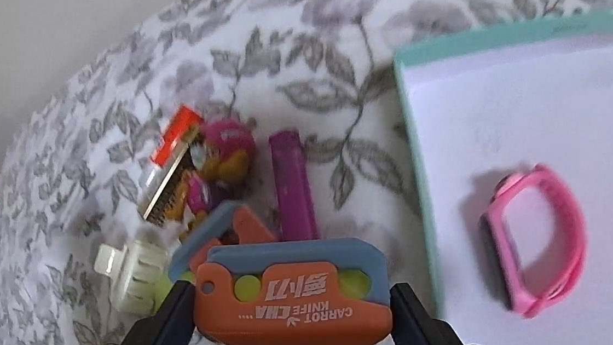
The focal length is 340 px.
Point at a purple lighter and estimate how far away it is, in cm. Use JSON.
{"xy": [294, 189], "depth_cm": 19.0}
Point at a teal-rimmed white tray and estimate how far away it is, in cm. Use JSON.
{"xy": [420, 160], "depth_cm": 14.6}
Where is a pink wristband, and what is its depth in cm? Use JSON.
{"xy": [540, 243], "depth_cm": 12.4}
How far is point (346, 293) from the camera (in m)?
0.107
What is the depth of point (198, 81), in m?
0.271
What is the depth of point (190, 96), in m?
0.271
